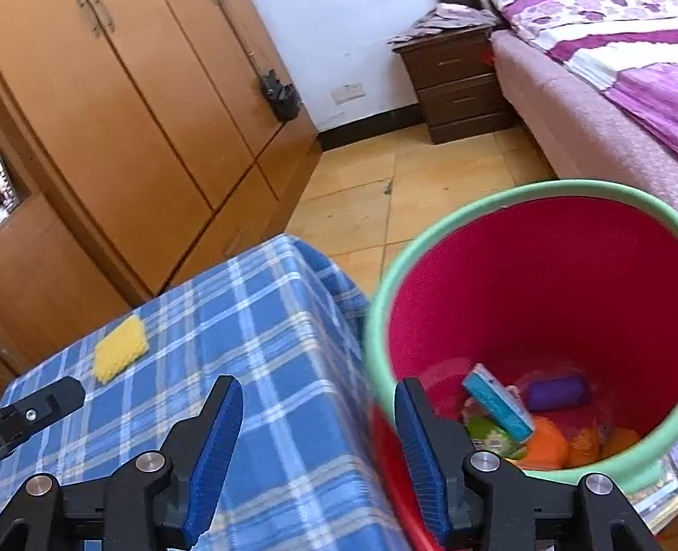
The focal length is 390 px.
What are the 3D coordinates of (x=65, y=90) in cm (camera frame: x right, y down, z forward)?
(-66.7, -46.3, 72.1)

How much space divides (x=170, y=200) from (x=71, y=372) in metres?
0.721

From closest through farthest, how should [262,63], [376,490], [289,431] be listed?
[376,490], [289,431], [262,63]

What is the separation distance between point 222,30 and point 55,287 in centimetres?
128.9

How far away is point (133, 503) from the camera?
59 millimetres

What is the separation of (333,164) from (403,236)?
898mm

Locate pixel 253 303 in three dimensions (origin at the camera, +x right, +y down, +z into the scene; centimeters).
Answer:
(-8.6, 2.8, 39.1)

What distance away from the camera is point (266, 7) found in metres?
1.752

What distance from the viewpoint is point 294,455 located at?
23.9 centimetres

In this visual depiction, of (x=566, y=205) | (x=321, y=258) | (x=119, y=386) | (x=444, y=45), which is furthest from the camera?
(x=444, y=45)

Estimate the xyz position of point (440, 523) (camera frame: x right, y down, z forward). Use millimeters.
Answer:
(21, 49, 66)

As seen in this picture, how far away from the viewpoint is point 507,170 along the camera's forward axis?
1.416 metres

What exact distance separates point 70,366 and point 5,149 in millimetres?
616

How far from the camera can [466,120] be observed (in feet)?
5.550

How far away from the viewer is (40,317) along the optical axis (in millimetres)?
712

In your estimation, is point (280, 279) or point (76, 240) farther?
point (76, 240)

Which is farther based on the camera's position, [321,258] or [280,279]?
[321,258]

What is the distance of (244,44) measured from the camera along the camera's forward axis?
61.83 inches

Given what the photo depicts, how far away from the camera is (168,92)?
1087 millimetres

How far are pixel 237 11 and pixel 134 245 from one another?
4.451ft

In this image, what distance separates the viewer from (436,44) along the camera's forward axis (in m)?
1.481

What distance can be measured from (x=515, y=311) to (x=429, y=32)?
5.303 feet

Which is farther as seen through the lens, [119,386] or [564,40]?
[564,40]
